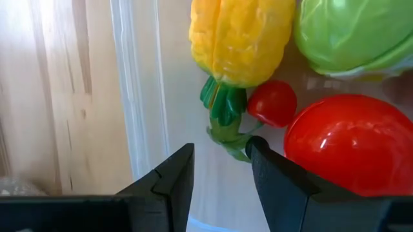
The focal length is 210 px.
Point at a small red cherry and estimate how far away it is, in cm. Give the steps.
Location: (273, 103)
Opposite edges: (261, 122), (288, 84)
Apparent size = √((288 − 261)² + (122 − 84)²) = 47 px
True size ≈ 2.4 cm
Distance from the camera = focal length × true size ÷ apparent size = 210 × 2.4 ÷ 47 = 10.7 cm
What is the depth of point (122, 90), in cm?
15.7
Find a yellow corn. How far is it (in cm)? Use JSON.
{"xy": [238, 39], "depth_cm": 8.8}
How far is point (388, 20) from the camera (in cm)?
6.8
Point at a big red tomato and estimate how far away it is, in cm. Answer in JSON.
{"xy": [352, 145], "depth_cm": 8.3}
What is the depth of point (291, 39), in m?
0.113
